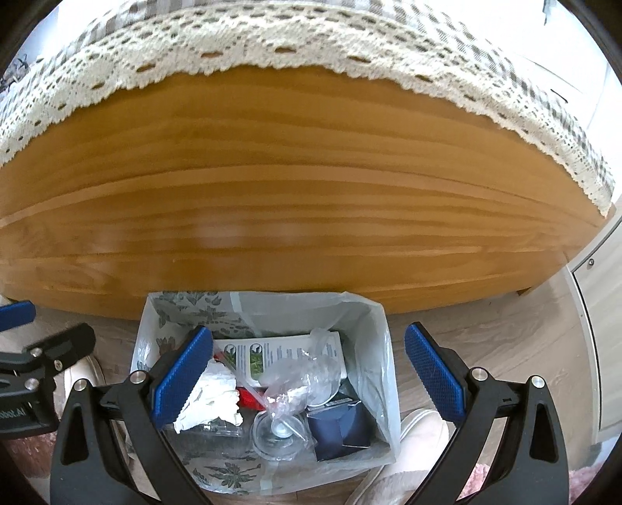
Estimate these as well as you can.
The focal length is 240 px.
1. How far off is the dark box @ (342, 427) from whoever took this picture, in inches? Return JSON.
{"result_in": 8.0}
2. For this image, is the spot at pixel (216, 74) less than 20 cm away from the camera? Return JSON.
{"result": true}
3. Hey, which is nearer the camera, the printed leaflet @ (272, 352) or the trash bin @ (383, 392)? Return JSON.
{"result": "trash bin"}
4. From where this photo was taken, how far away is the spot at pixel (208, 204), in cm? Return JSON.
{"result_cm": 14.0}
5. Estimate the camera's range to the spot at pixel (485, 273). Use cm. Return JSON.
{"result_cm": 28.9}
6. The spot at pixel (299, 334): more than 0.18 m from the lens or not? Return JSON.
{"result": true}
